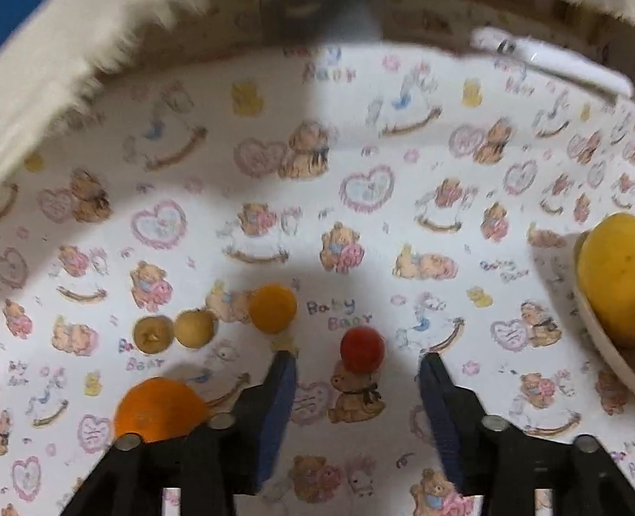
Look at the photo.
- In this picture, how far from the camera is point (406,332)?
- 18.4 cm.
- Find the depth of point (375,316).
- 19.4 cm.
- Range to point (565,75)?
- 16.4 cm.
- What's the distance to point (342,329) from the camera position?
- 18.9 cm.
